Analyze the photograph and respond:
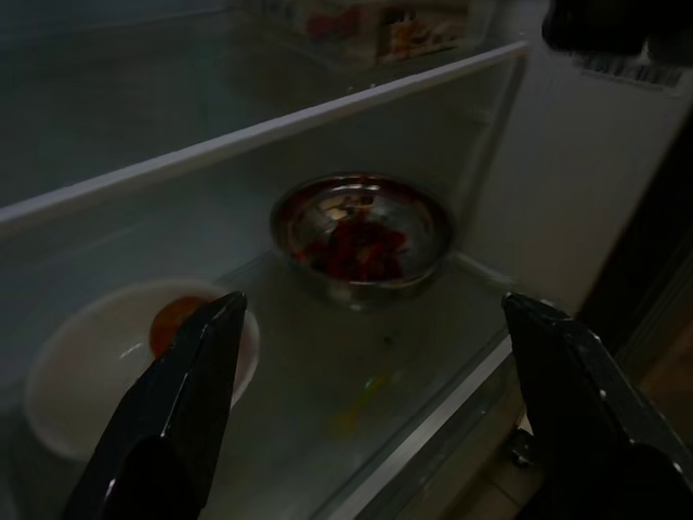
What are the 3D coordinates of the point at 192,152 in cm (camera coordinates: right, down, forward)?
(-7.8, -5.2, 21.6)

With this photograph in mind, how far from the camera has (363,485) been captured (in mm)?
327

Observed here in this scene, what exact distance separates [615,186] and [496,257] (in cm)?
14.3

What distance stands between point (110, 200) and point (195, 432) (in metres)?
0.157

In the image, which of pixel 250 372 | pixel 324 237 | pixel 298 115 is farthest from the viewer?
pixel 324 237

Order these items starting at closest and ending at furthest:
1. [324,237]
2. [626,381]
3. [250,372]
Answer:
[626,381] → [250,372] → [324,237]

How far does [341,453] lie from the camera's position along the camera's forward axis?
0.374 metres

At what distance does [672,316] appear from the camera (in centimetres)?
40.4

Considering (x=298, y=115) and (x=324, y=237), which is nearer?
(x=298, y=115)

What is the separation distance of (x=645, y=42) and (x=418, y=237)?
31.0cm

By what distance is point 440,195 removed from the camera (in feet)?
1.645

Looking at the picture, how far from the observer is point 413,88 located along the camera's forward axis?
11.20 inches

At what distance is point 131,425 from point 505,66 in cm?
40.8

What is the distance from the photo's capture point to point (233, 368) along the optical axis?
0.097m

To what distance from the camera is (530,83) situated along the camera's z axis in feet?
1.249

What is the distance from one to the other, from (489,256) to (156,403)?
463 mm

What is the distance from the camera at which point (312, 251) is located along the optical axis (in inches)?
17.99

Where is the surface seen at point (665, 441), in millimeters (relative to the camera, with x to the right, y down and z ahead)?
(45, 26, 63)

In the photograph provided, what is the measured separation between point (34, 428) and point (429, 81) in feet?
1.133

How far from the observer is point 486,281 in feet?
1.657

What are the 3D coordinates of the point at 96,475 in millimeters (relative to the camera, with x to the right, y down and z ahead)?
(-35, 30, 60)

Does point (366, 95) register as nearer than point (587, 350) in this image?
No

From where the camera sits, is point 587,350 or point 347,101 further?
point 347,101
